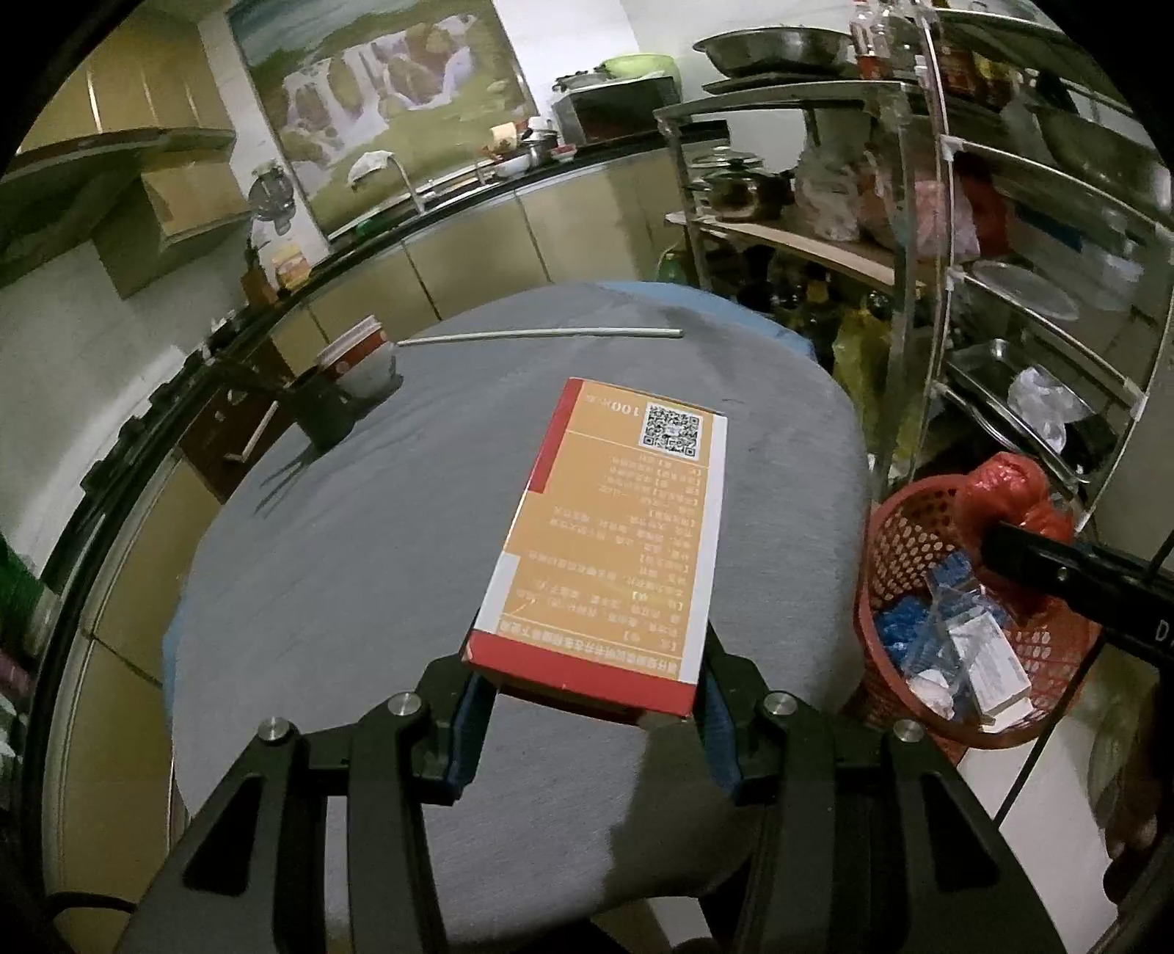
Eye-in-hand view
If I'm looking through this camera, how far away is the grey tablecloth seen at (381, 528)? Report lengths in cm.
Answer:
37.8 cm
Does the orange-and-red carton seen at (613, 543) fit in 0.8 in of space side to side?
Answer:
no
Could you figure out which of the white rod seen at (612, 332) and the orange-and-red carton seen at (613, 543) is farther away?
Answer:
the white rod
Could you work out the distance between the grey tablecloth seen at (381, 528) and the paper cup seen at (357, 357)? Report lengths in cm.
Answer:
28.9 cm
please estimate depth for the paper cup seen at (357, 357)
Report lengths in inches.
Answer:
20.7 in
